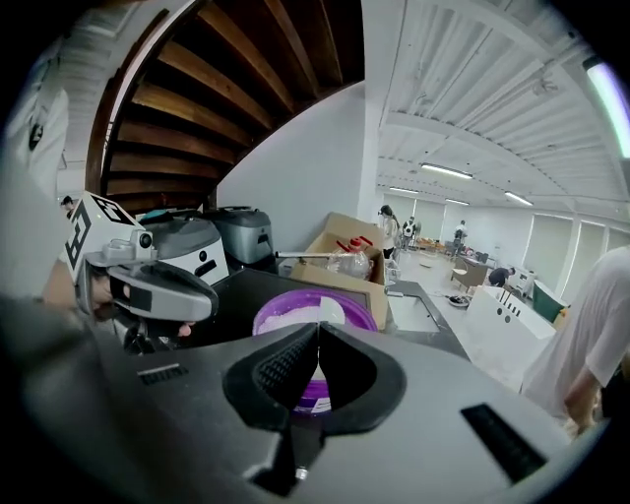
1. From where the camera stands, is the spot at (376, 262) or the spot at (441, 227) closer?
spot at (376, 262)
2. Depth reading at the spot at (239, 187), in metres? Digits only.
1.51
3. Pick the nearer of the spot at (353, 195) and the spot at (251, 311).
spot at (251, 311)
